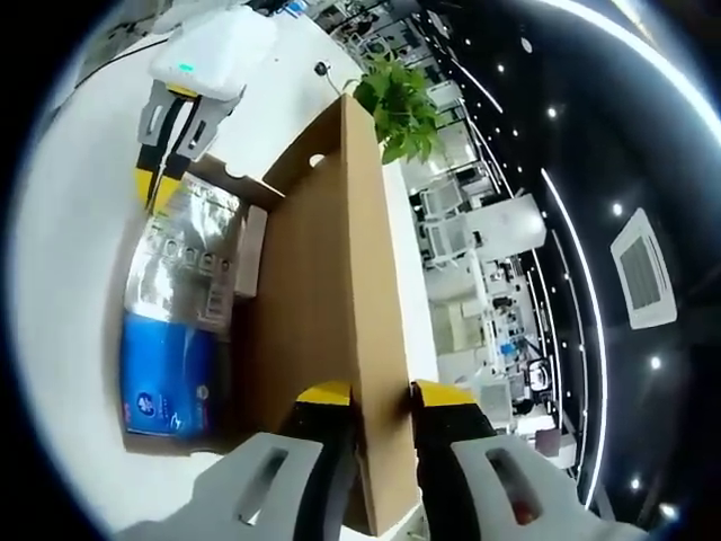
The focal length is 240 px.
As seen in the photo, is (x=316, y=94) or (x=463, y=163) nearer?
(x=316, y=94)

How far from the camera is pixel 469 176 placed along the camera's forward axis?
5310 mm

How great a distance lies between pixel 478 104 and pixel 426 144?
619.0cm

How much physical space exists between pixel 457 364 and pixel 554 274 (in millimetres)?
3748

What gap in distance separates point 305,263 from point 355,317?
112 mm

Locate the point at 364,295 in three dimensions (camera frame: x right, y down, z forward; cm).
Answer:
(-0.6, 1.0, 10.6)

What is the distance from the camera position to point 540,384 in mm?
2235

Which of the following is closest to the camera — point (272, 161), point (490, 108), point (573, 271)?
point (272, 161)

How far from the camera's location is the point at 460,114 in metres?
4.983

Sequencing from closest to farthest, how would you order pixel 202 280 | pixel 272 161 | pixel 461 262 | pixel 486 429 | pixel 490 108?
pixel 486 429 < pixel 202 280 < pixel 272 161 < pixel 461 262 < pixel 490 108

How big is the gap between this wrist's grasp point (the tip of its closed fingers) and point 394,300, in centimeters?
4.2

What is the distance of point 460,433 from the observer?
0.061 meters

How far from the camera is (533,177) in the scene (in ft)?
13.557

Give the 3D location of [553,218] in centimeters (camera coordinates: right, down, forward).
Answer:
(375.6, -121.0, 396.3)

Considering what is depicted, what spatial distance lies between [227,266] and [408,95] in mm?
580

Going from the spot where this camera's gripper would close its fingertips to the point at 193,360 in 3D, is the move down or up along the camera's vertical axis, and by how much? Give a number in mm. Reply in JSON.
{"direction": "down", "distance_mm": 22}

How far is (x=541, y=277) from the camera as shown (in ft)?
15.414

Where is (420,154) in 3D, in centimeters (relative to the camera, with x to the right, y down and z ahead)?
(12.3, -34.4, 61.4)

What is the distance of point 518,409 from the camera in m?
2.549

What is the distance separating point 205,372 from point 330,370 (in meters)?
0.136

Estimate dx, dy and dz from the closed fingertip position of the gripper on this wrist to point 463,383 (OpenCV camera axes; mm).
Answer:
(794, 975, 1843)

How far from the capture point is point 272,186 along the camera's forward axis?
10.54 inches

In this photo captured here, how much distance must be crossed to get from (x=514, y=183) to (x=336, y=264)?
623.5 cm

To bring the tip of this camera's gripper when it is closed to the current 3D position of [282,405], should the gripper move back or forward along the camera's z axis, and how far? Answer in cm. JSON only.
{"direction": "forward", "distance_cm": 3.6}

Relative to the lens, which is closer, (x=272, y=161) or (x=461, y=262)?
(x=272, y=161)

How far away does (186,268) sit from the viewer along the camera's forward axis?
17.1 centimetres

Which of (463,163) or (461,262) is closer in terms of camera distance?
(461,262)
